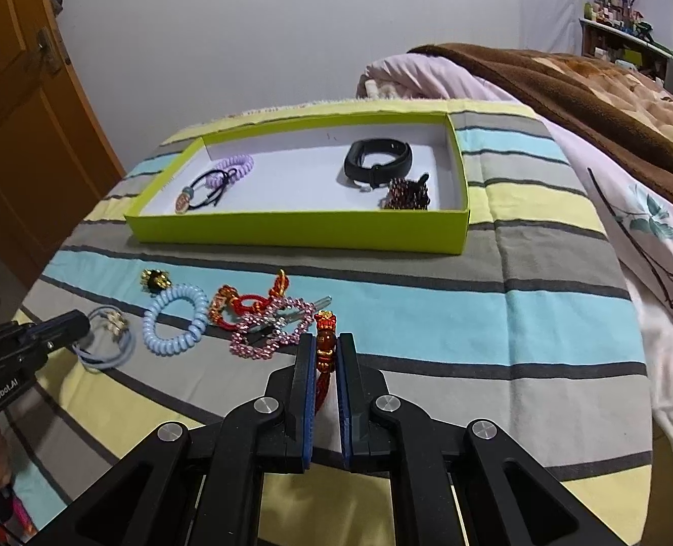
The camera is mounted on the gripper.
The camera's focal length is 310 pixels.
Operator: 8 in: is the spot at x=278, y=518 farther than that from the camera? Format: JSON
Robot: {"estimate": false}
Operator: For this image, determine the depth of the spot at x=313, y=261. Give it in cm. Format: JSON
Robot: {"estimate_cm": 20.2}
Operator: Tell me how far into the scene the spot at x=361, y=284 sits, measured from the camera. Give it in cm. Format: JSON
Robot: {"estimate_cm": 18.3}
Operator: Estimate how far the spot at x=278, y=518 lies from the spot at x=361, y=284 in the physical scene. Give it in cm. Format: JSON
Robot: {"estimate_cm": 13.5}
